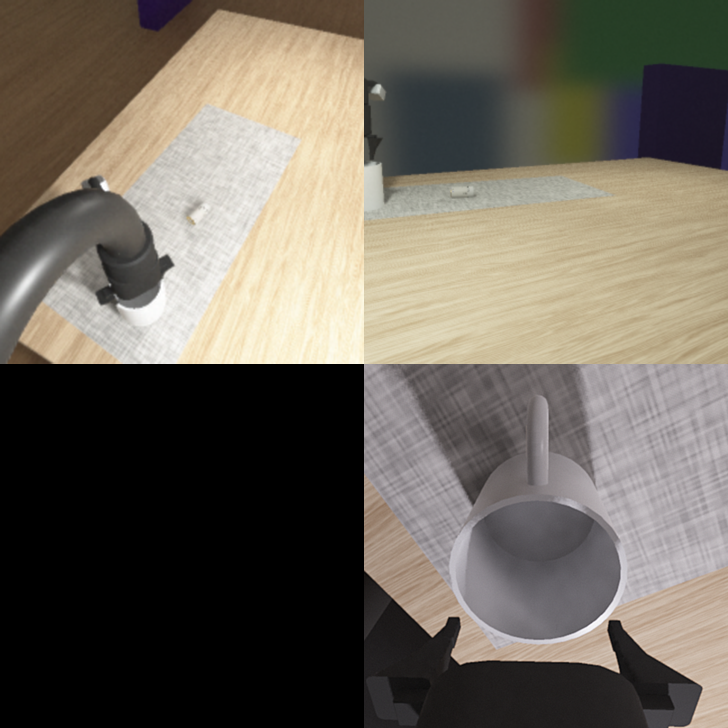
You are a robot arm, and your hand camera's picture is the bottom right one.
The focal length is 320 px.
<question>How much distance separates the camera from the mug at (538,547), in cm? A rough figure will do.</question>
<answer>Approx. 25 cm.</answer>
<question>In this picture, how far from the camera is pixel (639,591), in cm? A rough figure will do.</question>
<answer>Approx. 27 cm.</answer>
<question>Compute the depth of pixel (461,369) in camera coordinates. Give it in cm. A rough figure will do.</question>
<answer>Approx. 19 cm.</answer>
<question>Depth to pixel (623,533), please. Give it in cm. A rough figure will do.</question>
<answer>Approx. 25 cm.</answer>
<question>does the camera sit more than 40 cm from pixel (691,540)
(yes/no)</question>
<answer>No.</answer>
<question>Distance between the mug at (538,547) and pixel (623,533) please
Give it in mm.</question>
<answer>Approx. 65 mm.</answer>
